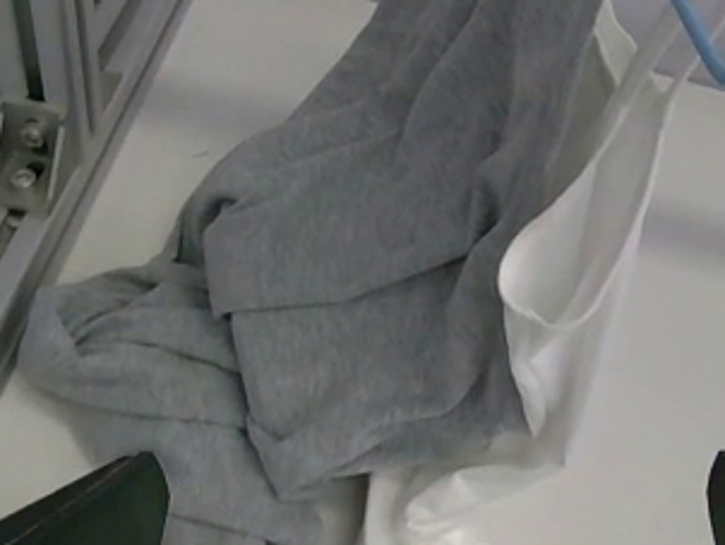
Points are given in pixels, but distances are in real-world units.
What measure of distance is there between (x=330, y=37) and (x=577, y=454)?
14.68 inches

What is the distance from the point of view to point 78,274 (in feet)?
1.75

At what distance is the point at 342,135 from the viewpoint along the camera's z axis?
0.47 m

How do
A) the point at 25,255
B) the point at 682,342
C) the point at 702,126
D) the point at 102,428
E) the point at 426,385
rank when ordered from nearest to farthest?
the point at 426,385 < the point at 102,428 < the point at 25,255 < the point at 682,342 < the point at 702,126

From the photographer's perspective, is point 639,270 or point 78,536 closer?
point 78,536

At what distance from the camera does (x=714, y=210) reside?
25.85 inches

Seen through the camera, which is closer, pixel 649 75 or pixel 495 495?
pixel 649 75

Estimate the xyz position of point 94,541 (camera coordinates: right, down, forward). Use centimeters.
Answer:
(-3.5, 3.5, 12.3)

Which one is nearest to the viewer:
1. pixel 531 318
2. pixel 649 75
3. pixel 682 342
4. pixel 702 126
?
pixel 649 75

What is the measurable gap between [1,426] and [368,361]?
188 millimetres

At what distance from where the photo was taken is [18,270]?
18.95 inches

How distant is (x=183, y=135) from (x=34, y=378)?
0.22 metres

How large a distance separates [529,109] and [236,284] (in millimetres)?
167

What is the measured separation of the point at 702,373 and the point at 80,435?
13.98 inches

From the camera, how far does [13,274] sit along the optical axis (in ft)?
1.57

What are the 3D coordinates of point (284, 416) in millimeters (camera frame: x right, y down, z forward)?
(-34, 64, 419)

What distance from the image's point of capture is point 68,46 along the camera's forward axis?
482 millimetres

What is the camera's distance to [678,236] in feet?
2.08

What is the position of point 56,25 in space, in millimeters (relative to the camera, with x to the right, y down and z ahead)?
(-143, -115, 469)

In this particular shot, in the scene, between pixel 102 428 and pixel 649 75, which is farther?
pixel 102 428

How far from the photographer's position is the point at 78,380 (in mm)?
444

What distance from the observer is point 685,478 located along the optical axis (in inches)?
19.73

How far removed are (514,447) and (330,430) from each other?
8.0 cm
